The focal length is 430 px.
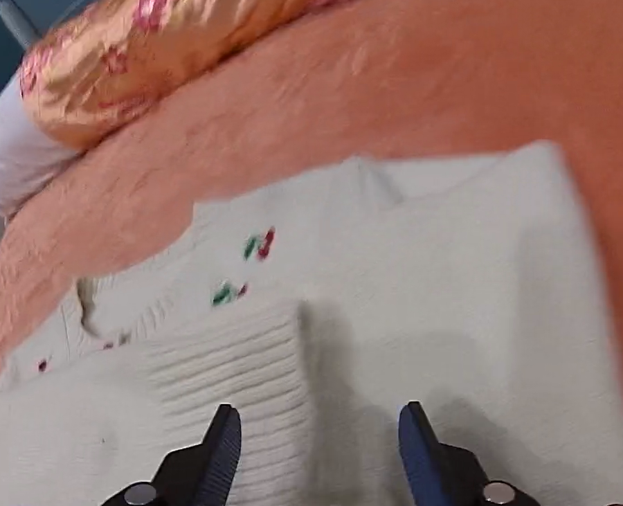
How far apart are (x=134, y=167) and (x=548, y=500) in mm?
536

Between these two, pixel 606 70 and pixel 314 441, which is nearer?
pixel 314 441

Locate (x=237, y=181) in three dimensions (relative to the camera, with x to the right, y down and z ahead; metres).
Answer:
(-0.057, -0.056, 0.327)

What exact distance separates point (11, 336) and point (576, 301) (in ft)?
1.81

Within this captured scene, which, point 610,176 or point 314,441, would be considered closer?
point 314,441

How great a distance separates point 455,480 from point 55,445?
23.5cm

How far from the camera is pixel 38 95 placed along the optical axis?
65.6 cm

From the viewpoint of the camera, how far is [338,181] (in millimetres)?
223

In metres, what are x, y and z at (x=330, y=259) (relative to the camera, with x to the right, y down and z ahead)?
(0.008, 0.003, 0.192)

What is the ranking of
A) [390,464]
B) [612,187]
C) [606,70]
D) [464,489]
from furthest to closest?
[606,70]
[612,187]
[390,464]
[464,489]

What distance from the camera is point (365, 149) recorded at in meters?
0.27

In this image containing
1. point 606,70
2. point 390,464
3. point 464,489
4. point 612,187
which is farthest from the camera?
point 606,70

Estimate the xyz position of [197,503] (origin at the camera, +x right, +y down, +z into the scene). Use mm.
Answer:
(-23, 49, 73)

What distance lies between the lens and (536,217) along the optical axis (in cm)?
14.2

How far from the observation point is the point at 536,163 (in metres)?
0.16

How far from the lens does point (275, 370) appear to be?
0.15 metres

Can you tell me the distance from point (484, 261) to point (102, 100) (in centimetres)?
74.1

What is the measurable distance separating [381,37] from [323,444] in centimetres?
37.7

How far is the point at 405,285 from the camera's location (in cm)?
16.1

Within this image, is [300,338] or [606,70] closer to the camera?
[300,338]

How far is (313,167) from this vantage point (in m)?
0.28

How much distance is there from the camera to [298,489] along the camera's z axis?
0.12m

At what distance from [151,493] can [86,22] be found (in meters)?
0.81
